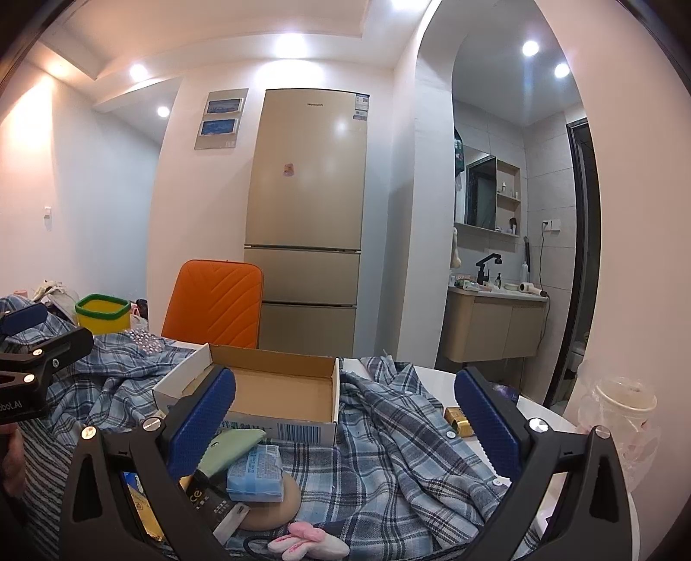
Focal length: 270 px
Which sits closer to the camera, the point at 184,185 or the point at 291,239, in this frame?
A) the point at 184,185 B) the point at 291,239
B

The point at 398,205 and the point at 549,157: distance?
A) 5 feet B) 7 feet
A

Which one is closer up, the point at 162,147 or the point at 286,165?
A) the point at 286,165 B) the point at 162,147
A

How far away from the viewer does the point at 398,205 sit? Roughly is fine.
5 feet

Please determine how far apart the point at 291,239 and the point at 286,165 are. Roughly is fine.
1 foot

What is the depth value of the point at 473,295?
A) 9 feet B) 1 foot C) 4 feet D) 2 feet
C

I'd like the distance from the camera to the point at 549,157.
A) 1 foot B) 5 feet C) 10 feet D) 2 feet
B

